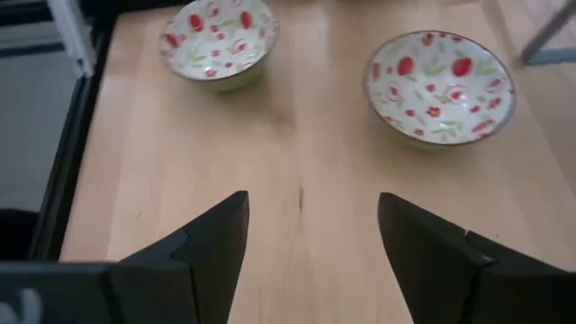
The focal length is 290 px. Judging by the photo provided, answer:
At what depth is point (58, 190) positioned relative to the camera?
0.300m

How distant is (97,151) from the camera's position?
320 millimetres

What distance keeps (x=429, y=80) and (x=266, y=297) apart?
0.261m

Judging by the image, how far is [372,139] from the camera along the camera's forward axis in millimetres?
297

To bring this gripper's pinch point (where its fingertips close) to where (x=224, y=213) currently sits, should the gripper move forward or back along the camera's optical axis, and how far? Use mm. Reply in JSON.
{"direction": "back", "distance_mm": 25}

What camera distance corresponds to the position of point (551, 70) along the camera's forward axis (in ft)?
1.021

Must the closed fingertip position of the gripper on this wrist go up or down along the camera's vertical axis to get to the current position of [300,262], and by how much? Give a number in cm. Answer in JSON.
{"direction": "down", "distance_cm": 6.8}

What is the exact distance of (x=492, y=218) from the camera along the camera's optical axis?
0.257 m

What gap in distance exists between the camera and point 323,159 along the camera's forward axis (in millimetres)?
292

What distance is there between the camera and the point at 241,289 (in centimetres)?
24.8

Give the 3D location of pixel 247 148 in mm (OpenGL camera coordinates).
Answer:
(-41, 15, -305)

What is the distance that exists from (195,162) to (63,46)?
0.290m

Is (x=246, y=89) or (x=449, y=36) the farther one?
(x=246, y=89)

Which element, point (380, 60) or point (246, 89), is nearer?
point (380, 60)

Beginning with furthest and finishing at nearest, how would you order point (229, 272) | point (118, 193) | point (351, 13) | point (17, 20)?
point (17, 20)
point (351, 13)
point (118, 193)
point (229, 272)

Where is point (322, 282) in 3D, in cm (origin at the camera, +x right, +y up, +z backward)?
(2.9, -10.1, -24.7)

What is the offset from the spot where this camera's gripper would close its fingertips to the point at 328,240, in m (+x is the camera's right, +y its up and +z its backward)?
(0.025, -0.051, -0.151)

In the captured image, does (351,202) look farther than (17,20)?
No

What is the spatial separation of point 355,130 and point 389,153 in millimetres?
42

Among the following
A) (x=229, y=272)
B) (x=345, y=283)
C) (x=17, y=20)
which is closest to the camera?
(x=229, y=272)

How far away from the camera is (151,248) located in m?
0.063

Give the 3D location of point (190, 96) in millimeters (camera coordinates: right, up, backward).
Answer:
(-113, 77, -339)

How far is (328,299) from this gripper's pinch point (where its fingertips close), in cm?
16.3

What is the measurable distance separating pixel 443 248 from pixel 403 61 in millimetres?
263

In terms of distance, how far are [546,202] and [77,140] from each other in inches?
18.66

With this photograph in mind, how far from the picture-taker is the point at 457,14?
1.157 ft

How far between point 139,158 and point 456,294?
12.42 inches
